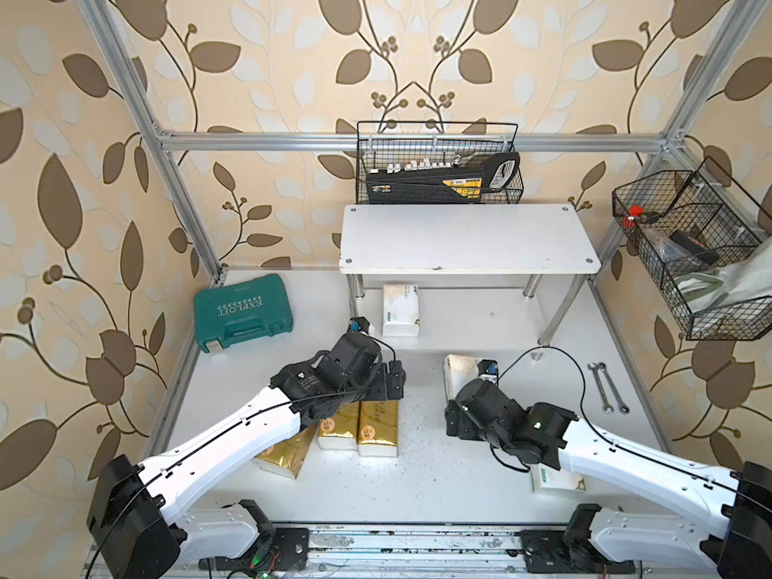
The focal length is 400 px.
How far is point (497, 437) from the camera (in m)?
0.628
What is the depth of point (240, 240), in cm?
119.3
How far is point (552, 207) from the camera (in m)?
0.869
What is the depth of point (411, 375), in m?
1.002
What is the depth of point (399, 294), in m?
1.009
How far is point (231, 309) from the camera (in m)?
1.069
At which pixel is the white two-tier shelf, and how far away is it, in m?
(471, 237), 0.805 m
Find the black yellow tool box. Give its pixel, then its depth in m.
(459, 180), 0.824 m
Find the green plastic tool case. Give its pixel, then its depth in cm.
(257, 308), 106.9 cm
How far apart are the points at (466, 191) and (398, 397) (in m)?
0.461
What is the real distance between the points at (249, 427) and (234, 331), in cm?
62.3
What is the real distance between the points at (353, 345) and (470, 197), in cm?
47.6
